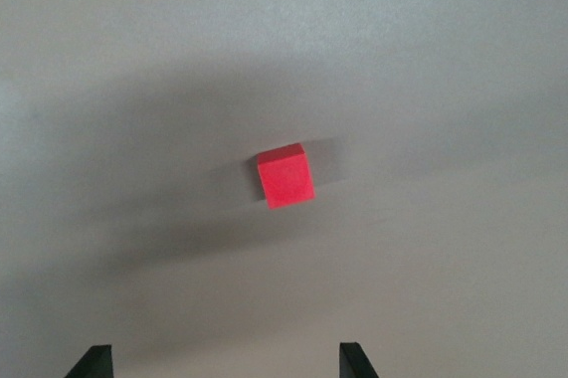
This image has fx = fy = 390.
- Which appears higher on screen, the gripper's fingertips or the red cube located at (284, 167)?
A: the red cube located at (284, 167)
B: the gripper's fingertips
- A
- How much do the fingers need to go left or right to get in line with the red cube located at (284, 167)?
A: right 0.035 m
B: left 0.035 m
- A
